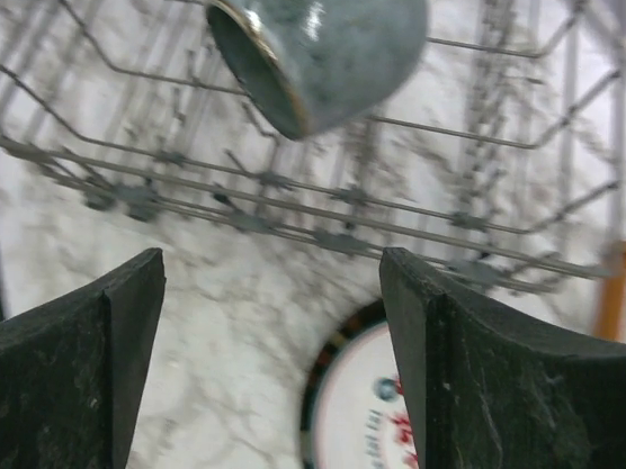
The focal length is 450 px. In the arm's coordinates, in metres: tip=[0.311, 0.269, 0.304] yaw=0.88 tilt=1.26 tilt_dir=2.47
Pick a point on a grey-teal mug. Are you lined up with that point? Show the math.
Grey-teal mug: pixel (318, 10)
Going straight down, the gripper lands at: (297, 333)
Gap right in the image ~ 0.017 m
Gap up in the image ~ 0.096 m
Image right, in the arm's axes = (cos(yaw), sin(yaw)) = (cos(0.88), sin(0.88)) = (0.637, 0.771)
Image up, in the arm's axes = (-sin(yaw), cos(yaw)) = (-0.771, 0.637)
Move = gap right * image right + gap up * image up = 0.017 * (0.637, 0.771) + 0.096 * (-0.771, 0.637) = (-0.063, 0.074) m
Goal = tip + move = (0.311, 0.269) + (-0.063, 0.074) = (0.248, 0.343) m
Distance to move = sqrt((-0.063)**2 + 0.074**2) = 0.097 m
Lined up (within 0.02 m)? 0.097 >= 0.02, so no
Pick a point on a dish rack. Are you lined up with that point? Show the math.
Dish rack: pixel (109, 91)
Going straight down, the gripper lands at: (297, 333)
Gap right in the image ~ -0.216 m
Gap up in the image ~ 0.273 m
Image right, in the arm's axes = (cos(yaw), sin(yaw)) = (cos(0.88), sin(0.88)) = (0.637, 0.771)
Image up, in the arm's axes = (-sin(yaw), cos(yaw)) = (-0.771, 0.637)
Move = gap right * image right + gap up * image up = -0.216 * (0.637, 0.771) + 0.273 * (-0.771, 0.637) = (-0.348, 0.007) m
Goal = tip + move = (0.311, 0.269) + (-0.348, 0.007) = (-0.037, 0.276) m
Distance to move = sqrt((-0.348)**2 + 0.007**2) = 0.348 m
Lined up (within 0.02 m)? 0.348 >= 0.02, so no
